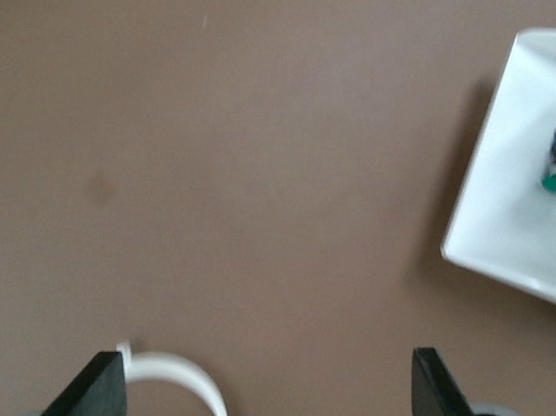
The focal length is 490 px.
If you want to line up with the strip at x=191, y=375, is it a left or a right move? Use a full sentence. To reach the strip at x=191, y=375, the hand has to go left.
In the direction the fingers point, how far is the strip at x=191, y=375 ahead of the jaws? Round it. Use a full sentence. The forward offset of the strip at x=191, y=375 from the gripper's fingertips along the approach axis is 32 cm.
